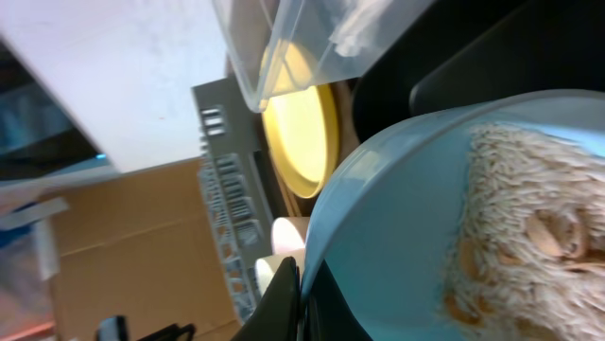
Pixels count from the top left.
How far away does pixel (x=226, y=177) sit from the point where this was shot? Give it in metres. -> Estimated at 0.511 m.
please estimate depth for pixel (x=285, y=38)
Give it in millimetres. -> Maybe 127 mm.
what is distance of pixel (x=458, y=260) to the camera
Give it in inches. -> Estimated at 5.4 in.
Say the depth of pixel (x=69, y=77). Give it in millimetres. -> 596 mm.
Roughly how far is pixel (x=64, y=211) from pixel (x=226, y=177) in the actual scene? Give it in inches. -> roughly 33.0 in
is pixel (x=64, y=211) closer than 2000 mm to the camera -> yep
